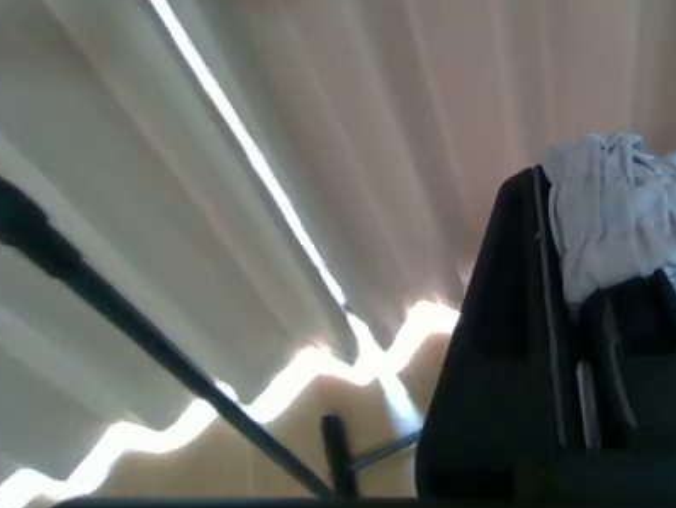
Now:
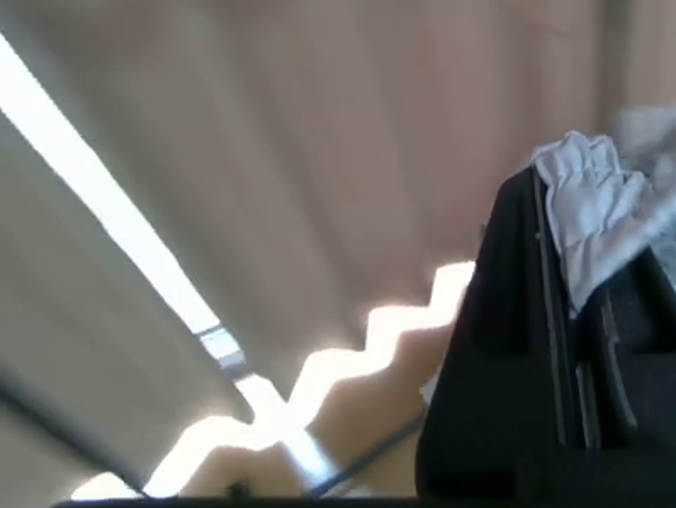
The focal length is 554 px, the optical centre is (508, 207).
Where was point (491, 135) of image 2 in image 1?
[628, 111]
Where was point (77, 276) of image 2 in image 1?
[216, 204]
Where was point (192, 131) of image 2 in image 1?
[329, 79]
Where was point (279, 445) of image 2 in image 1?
[376, 383]
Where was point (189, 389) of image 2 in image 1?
[305, 318]
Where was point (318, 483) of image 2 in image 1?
[405, 430]
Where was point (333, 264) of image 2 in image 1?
[447, 224]
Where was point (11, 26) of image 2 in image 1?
out of view
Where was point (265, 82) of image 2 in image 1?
[403, 36]
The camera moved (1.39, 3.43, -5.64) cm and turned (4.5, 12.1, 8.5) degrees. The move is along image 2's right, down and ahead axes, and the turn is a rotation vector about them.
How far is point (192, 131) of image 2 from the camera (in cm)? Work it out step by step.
Same point in image 1: (329, 79)
Lens distortion: small
With the camera's turn undone = (329, 79) rotated by (-4.5, -12.1, -8.5) degrees = (176, 153)
Parallax in y = 153 - 131 = 22 px
Pixels from centre = 153 - 207 = -54 px
Depth = (focal length * move down - pixels from centre * move ahead) / parallax = (554 * 3.43 - (-54) * (-5.64)) / 22 = (1900.22 - 304.56) / 22 = 1595.66 / 22 = 72.5 cm
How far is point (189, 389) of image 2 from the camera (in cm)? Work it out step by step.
Same point in image 1: (305, 318)
Lens distortion: small
With the camera's turn undone = (305, 318) rotated by (-4.5, -12.1, -8.5) degrees = (178, 421)
Parallax in y = 421 - 389 = 32 px
Pixels from centre = 421 - 207 = 214 px
Depth = (focal length * move down - pixels from centre * move ahead) / parallax = (554 * 3.43 - 214 * (-5.64)) / 32 = (1900.22 - (-1206.96)) / 32 = 3107.18 / 32 = 97.1 cm
